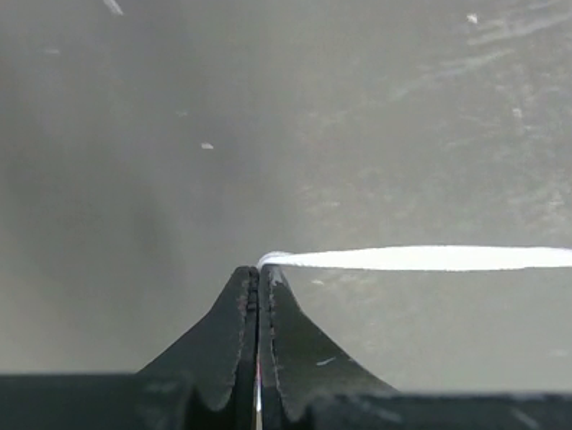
Quick check: how far is the surface at (399, 381) from the surface at (45, 361)?
A: 309 millimetres
B: 145 millimetres
C: 659 millimetres
Answer: B: 145 millimetres
What is the Euclidean distance between the surface at (463, 414) and the surface at (350, 351)?
A: 315 millimetres
B: 489 millimetres
C: 202 millimetres
D: 761 millimetres
Answer: C: 202 millimetres
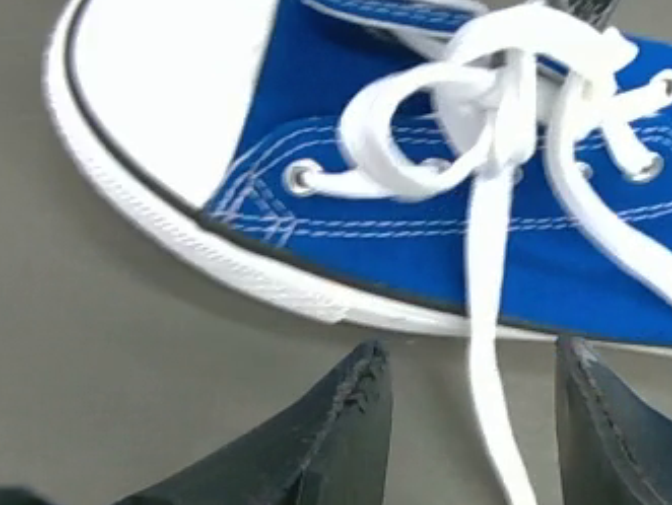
Quick check: how far is the surface at (431, 232) from the surface at (214, 179)?
A: 56 millimetres
B: 35 millimetres
C: 90 millimetres
Answer: A: 56 millimetres
What is the Euclidean distance between the surface at (173, 96) and the surface at (370, 211)?
A: 56 millimetres
B: 79 millimetres
Answer: A: 56 millimetres
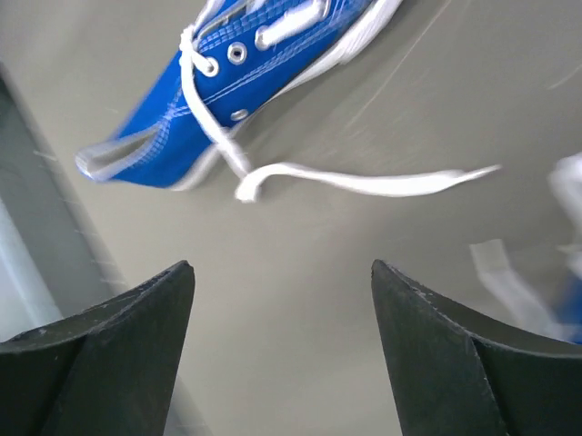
Quick check: how far is the surface at (566, 160) from the surface at (92, 143)?
A: 2209 millimetres
B: 1215 millimetres
C: 668 millimetres
D: 368 millimetres
Answer: D: 368 millimetres
What is the Euclidean distance between the surface at (430, 78) and the surface at (191, 420)?
A: 354 millimetres
B: 689 millimetres
C: 93 millimetres
D: 182 millimetres
Answer: A: 354 millimetres
